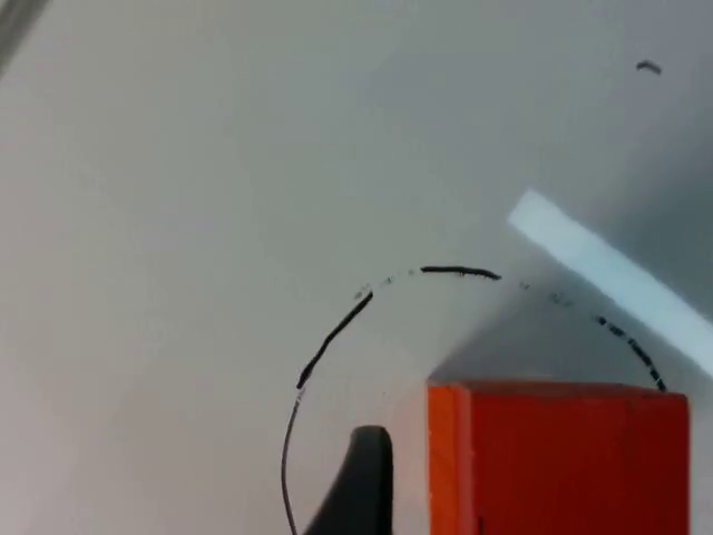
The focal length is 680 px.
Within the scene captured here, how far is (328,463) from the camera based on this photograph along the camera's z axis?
259 mm

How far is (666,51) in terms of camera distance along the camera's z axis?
25.6 centimetres

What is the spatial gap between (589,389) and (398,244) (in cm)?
9.3

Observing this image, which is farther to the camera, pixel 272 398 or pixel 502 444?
pixel 272 398

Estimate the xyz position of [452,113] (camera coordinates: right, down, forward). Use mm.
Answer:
(35, -64, 262)

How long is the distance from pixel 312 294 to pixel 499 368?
0.08 metres

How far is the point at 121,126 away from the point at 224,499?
0.499ft

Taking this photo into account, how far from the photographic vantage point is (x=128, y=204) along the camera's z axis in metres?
0.27

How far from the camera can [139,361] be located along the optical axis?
0.883 ft

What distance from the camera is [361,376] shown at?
260mm

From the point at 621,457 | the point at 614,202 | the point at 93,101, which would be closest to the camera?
the point at 621,457

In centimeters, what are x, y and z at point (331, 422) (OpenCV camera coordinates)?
(-1.1, 5.4, 26.0)

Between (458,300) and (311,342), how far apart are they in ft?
0.19

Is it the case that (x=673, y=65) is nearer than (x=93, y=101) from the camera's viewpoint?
Yes

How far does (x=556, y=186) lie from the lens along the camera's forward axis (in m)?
0.26

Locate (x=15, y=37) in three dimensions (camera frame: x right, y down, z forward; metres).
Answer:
(-0.141, -0.099, 0.281)

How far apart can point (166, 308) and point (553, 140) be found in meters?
0.16

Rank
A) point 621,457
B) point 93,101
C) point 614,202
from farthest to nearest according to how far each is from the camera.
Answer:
1. point 93,101
2. point 614,202
3. point 621,457

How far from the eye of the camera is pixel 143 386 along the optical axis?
0.27 m

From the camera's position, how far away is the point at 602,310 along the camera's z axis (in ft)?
0.83

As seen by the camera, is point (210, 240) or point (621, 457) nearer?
point (621, 457)

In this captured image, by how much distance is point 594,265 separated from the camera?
255 mm

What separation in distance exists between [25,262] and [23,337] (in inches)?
1.17
